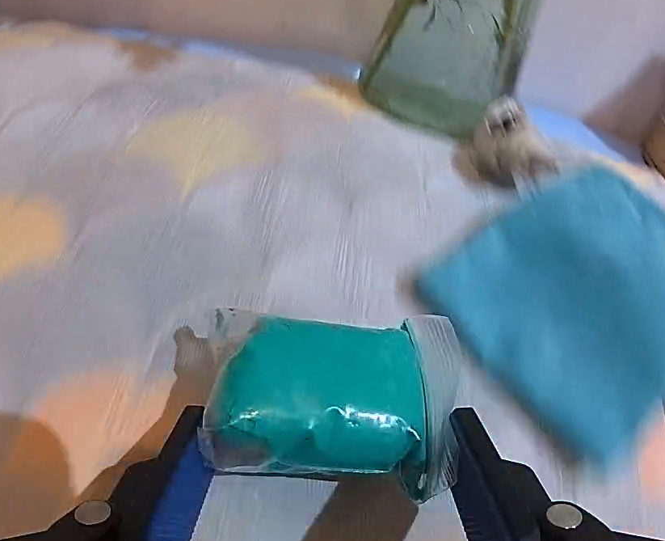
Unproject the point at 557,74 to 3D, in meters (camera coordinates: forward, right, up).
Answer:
(0.324, 0.167, 0.147)

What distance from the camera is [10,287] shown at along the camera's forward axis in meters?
0.133

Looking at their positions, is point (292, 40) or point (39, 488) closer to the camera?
point (39, 488)

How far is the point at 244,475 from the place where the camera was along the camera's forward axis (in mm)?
116

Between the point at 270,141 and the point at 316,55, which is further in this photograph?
the point at 316,55

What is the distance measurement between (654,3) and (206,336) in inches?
14.71

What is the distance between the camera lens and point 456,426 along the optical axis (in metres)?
0.105

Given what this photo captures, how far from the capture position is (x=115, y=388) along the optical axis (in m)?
0.122

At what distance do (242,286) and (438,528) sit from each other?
0.093 m

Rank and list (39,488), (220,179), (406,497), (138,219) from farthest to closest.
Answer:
(220,179), (138,219), (406,497), (39,488)

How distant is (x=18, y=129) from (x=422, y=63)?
206 mm

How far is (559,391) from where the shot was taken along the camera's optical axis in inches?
5.71

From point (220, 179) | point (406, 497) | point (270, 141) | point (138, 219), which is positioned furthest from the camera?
point (270, 141)

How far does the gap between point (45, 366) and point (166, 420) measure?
39 millimetres

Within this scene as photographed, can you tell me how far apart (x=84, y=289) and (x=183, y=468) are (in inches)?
3.06

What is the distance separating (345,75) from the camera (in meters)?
0.288

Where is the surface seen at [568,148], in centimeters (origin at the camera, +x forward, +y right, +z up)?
(28.8, 15.1, 7.9)

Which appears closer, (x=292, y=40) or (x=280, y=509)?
(x=280, y=509)

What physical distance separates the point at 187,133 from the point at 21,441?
0.143 m

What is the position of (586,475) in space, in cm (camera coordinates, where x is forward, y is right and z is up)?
(13.5, 8.2, -6.5)

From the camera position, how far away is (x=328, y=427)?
0.313ft

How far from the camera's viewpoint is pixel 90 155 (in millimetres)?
180

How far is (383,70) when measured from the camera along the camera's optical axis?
0.260 meters
